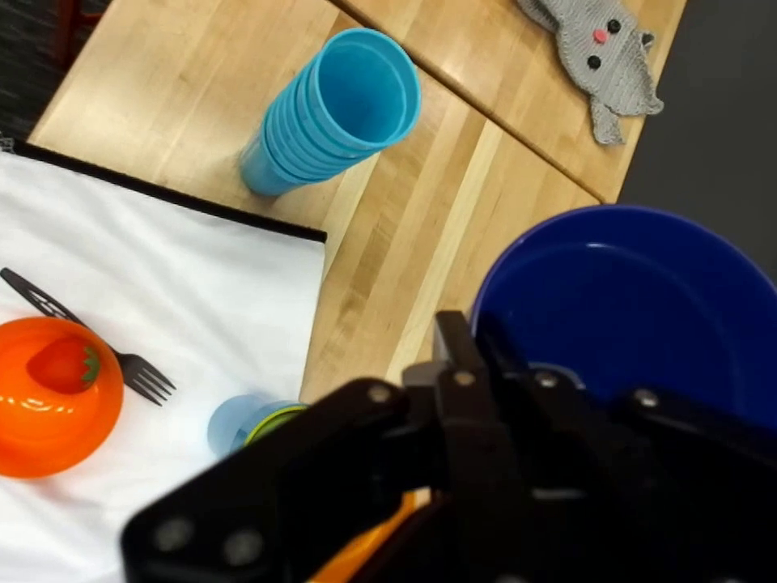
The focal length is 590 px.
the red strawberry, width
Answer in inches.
Maybe 1.7 inches.
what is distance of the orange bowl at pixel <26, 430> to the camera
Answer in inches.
I'd estimate 18.4 inches.
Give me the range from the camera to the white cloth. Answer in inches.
21.1 inches.
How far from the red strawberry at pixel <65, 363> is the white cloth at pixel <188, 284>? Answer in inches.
Approximately 4.8 inches.
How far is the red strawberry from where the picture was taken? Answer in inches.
18.1 inches.
